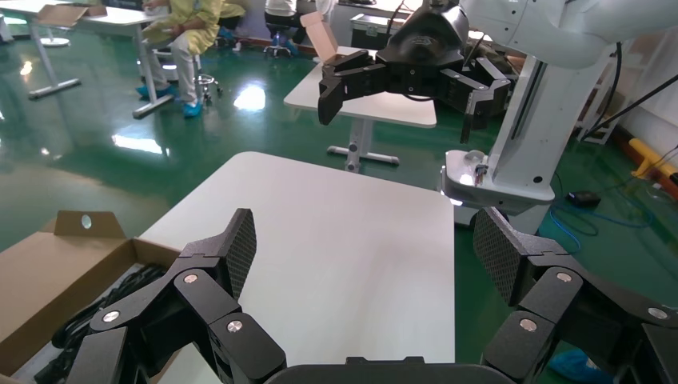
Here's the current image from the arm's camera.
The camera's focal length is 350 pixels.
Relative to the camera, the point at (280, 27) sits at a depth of 4.82 m.
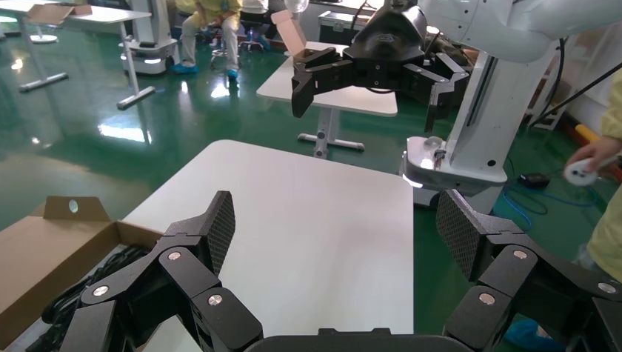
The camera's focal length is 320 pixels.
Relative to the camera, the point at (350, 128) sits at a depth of 3.13 m.
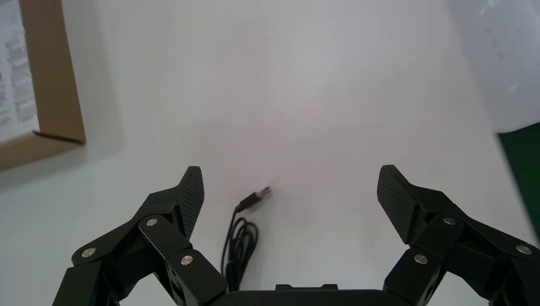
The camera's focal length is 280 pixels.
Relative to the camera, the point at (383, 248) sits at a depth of 0.24 m.
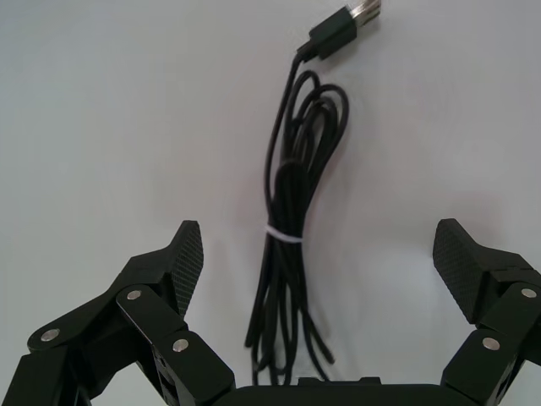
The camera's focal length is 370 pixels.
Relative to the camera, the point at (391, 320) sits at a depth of 0.17 m.
